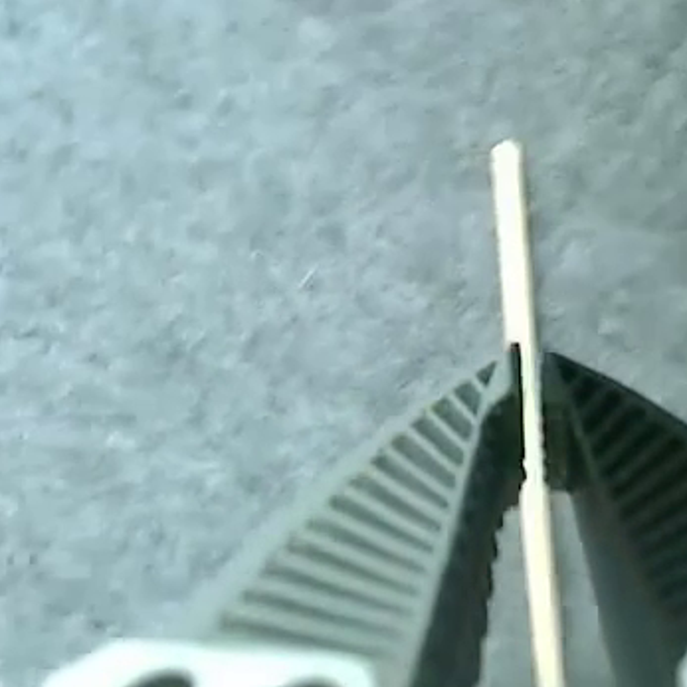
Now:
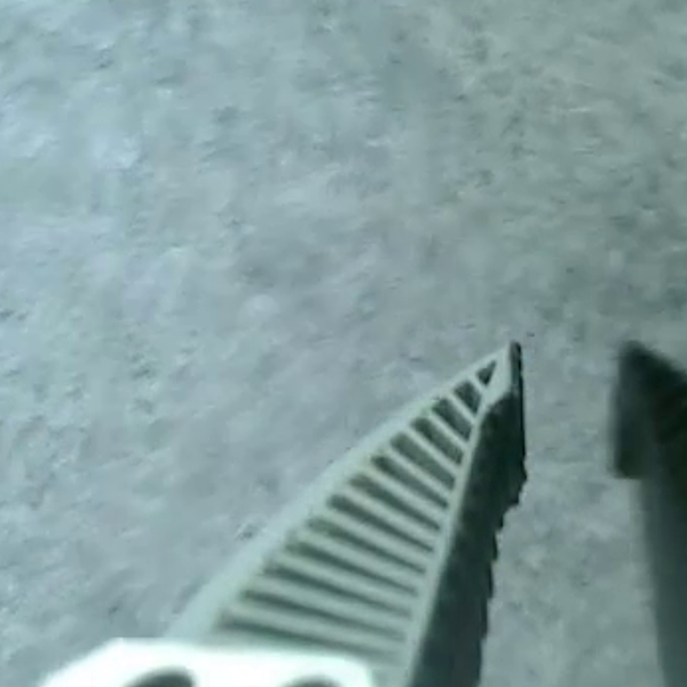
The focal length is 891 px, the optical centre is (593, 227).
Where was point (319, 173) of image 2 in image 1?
out of view
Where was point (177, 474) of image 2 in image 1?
[229, 220]
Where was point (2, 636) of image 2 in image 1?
[52, 380]
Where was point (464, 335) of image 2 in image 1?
[552, 81]
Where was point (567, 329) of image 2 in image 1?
[674, 80]
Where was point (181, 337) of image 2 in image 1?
[222, 65]
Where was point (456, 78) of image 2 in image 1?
out of view
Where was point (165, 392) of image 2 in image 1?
[209, 129]
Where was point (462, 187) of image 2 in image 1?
out of view
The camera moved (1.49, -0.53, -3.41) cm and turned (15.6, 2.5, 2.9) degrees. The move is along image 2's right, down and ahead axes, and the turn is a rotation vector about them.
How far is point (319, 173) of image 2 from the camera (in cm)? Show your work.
In image 1: out of view, so can't triangulate
Depth by eye ≈ 21.8 cm
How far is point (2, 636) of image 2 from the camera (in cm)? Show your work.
In image 1: (52, 380)
Lens distortion: small
Corrected for the turn = (52, 380) rotated by (-15.6, -2.5, -2.9) degrees = (-43, 691)
Parallax in y = 691 - 636 = 55 px
Pixels from centre = 691 - 227 = 464 px
Depth = (focal length × move down - pixels from centre × move ahead) / parallax = (891 × (-0.53) - 464 × (-3.41)) / 55 = (-472.23 - (-1582.24)) / 55 = 1110.01 / 55 = 20.2 cm
